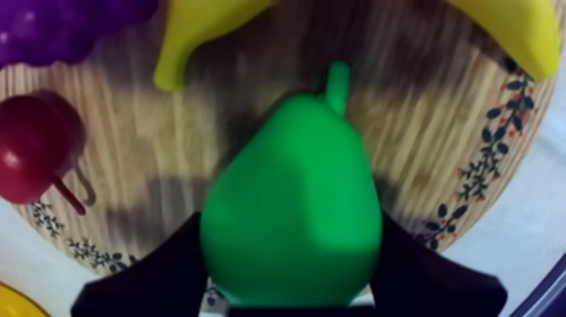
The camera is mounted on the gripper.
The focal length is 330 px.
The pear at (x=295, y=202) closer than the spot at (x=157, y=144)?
Yes.
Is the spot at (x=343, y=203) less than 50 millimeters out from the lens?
No.
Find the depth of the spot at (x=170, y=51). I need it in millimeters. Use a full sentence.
Along the camera's viewing axis, the spot at (x=170, y=51) is 109 millimeters out.
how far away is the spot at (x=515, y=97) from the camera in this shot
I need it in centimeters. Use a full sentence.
Relative to the camera, the spot at (x=515, y=97) sits at a depth of 12.6 centimeters.
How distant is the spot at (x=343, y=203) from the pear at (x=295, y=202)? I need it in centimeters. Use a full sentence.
A straight line from the pear at (x=295, y=202) to the spot at (x=343, y=203) would be 1.5 centimeters long.
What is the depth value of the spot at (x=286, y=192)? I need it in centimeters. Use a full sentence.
Seen from the camera, the spot at (x=286, y=192) lies at a depth of 9.8 centimeters.
